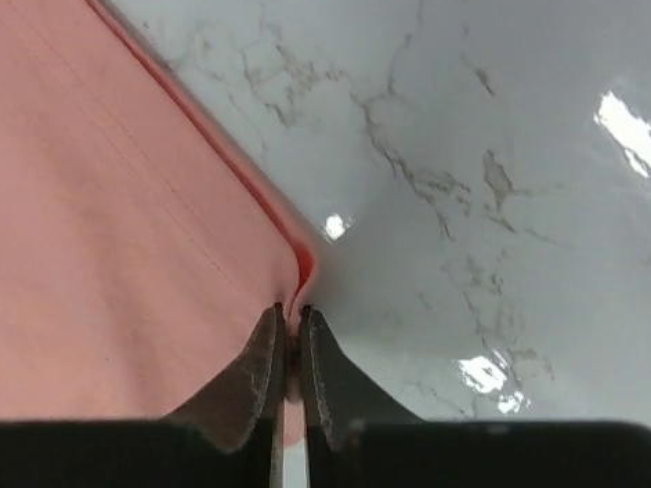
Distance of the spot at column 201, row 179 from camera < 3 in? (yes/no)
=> No.
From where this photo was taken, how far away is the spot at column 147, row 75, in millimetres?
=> Around 142 mm.
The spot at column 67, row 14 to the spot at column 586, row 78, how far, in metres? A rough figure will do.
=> Best guess: 0.13 m.
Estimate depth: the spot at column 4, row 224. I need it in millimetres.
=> Depth: 178 mm.
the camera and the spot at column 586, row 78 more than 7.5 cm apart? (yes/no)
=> Yes.
